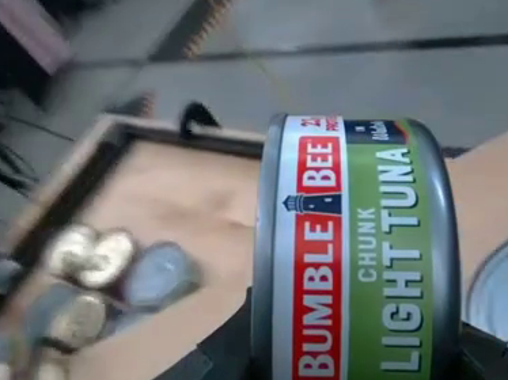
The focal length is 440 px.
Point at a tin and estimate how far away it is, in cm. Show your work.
Pixel: (357, 285)
Edge pixels: (253, 293), (459, 297)
Size in pixels = √((459 - 253)² + (297 - 293)²) = 206 px
Actual size ≈ 3.5 cm
Depth = focal length × actual size / size in pixels = 440 × 3.5 / 206 = 7.5 cm
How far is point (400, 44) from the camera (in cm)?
207.7
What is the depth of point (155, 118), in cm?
269.9
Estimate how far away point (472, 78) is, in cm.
175.3
